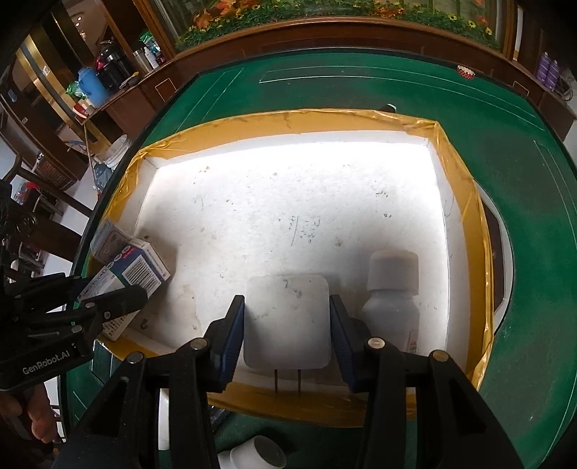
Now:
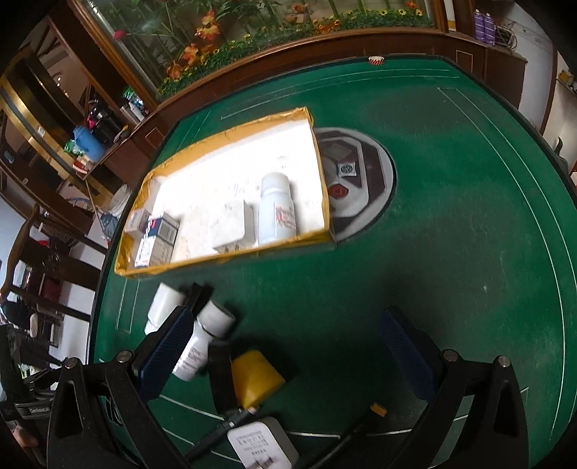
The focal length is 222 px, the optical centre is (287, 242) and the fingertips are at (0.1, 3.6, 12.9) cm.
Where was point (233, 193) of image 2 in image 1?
[288, 232]
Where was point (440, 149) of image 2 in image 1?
[547, 242]
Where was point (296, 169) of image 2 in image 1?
[413, 225]
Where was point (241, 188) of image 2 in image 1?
[304, 229]
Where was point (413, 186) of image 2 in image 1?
[525, 297]
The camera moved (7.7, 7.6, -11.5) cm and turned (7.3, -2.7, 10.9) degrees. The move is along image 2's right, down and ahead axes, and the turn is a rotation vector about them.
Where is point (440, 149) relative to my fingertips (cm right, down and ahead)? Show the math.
In image 1: (547, 242)
Lens distortion: too large to triangulate
Depth by eye ≈ 20.6 cm
Right of the camera ≈ 18.7 cm
Down from the camera ≈ -11.3 cm
From the fingertips = (right, down, depth) − fingertips = (18.7, -11.3, 20.6) − (0.1, 3.6, 12.9) = (18.6, -14.9, 7.7) cm
Between the fingers? no
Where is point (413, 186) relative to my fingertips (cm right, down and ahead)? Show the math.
In image 1: (525, 297)
Lens distortion: too large to triangulate
Depth by eye ≈ 19.7 cm
Right of the camera ≈ 13.1 cm
Down from the camera ≈ -5.8 cm
From the fingertips = (right, down, depth) − fingertips = (13.1, -5.8, 19.7) − (0.1, 3.6, 12.9) = (13.0, -9.4, 6.8) cm
Between the fingers? no
